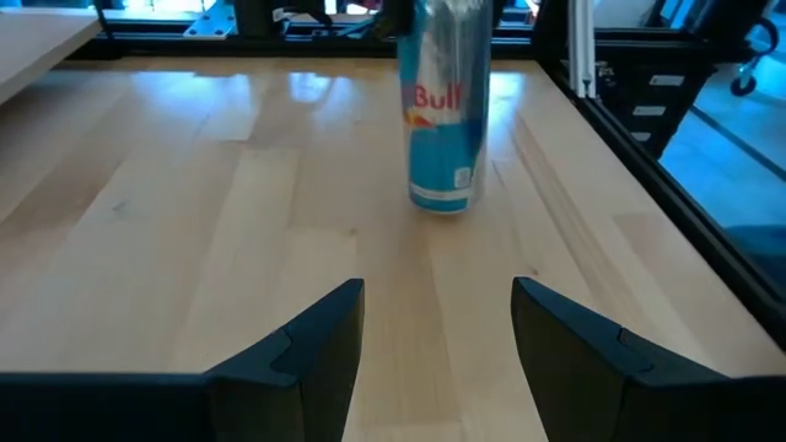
**Question:** Could you work out how far sideways the hand must move to line up with the beverage can at (445, 103)? Report lengths in meters.
**Answer:** Right: 0.017 m.

**Question:** How much approach distance remains between the fingertips and the beverage can at (445, 103)? Report lengths in meters.
**Answer:** 0.138 m.

**Question:** Based on the wrist camera image, which vertical direction must the end effector shift to point directly at the beverage can at (445, 103)?
**Answer:** Up.

